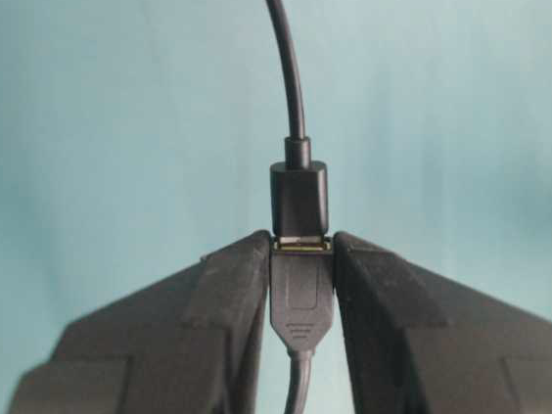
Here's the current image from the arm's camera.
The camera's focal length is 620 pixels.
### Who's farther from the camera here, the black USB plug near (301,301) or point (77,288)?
point (77,288)

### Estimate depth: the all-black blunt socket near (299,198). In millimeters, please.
156 mm

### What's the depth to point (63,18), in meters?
0.185 m

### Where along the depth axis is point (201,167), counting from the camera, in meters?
0.215 m

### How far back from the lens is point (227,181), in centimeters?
22.2 cm

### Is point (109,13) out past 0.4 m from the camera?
no

